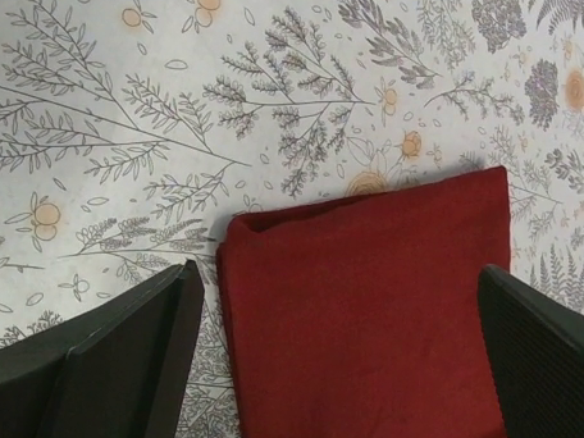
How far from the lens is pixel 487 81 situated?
1.383 ft

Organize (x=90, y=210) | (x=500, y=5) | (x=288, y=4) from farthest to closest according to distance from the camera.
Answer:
1. (x=500, y=5)
2. (x=288, y=4)
3. (x=90, y=210)

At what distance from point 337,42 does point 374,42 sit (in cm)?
3.2

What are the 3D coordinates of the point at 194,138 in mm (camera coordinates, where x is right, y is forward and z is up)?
(-49, 285, 41)

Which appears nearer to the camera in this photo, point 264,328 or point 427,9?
point 264,328

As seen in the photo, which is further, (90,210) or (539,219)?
(539,219)

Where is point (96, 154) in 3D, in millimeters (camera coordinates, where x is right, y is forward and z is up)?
(-88, 259, 30)

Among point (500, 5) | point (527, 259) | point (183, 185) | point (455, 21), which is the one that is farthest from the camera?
point (527, 259)

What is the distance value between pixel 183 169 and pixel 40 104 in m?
0.071

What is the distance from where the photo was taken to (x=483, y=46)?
414 mm

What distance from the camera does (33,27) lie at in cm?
23.8

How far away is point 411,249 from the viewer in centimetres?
37.5

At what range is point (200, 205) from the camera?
0.292 metres

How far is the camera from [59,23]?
243 millimetres

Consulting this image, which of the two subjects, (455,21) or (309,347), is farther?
(455,21)

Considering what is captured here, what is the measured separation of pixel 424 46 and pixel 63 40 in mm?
236

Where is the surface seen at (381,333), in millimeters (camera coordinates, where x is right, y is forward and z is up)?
(61, 369, -77)

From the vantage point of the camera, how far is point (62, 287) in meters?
0.258

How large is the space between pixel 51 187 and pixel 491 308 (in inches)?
7.75

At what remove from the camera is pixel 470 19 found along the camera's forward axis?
15.77 inches

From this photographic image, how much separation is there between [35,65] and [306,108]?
0.144m

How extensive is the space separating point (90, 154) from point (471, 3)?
300mm

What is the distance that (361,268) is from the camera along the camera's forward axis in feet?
1.150
